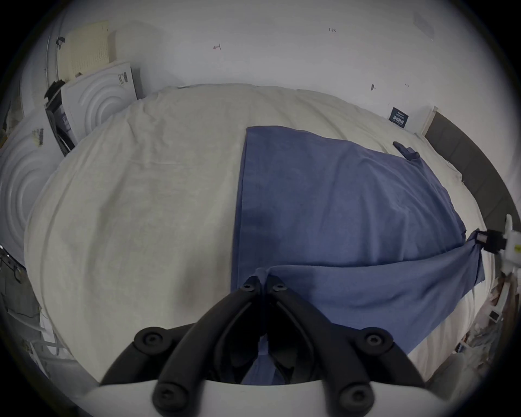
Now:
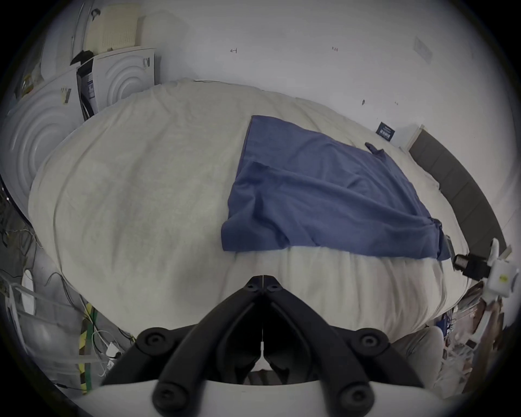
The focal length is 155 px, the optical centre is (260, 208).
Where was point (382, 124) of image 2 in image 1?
[394, 109]
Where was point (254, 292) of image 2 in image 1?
on the gripper
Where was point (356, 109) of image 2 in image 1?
[366, 95]
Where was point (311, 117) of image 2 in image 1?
[324, 115]
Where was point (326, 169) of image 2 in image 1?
[371, 215]
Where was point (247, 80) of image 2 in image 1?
[238, 77]
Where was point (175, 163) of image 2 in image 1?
[136, 256]
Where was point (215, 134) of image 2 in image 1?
[191, 179]
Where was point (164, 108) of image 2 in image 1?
[132, 137]
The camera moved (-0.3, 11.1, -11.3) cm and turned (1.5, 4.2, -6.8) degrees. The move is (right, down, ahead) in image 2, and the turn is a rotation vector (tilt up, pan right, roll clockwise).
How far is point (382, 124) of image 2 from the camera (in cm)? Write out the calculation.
Match in image 1: (394, 109)
Lens distortion: too large to triangulate
Depth by eye ~ 86.0 cm
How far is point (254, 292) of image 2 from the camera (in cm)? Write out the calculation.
Match in image 1: it moves with the camera, so can't triangulate
Depth by eye ~ 8.1 cm
